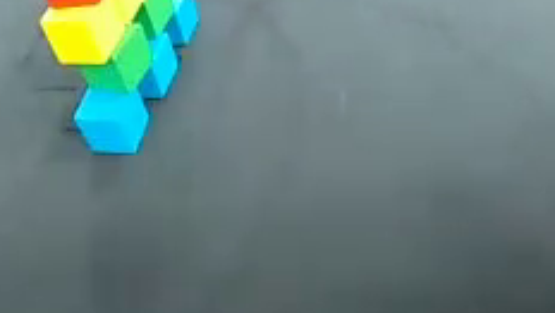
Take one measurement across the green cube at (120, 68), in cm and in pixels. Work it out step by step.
Real size ≈ 3.8 cm
Endpoints: (99, 87), (149, 42)
Apparent size = √((149 - 99)² + (87 - 42)²) = 67 px
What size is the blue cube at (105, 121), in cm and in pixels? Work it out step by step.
Real size ≈ 4.3 cm
Endpoints: (74, 119), (146, 124)
Apparent size = √((146 - 74)² + (124 - 119)²) = 72 px
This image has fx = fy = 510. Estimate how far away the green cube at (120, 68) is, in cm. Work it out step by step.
Depth = focal length · real size / apparent size = 510 · 3.8 / 67 = 28.9 cm
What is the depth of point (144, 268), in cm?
24.8
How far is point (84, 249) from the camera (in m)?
0.258
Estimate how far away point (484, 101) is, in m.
0.286
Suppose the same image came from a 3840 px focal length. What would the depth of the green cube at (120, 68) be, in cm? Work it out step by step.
Depth = focal length · real size / apparent size = 3840 · 3.8 / 67 = 217.8 cm
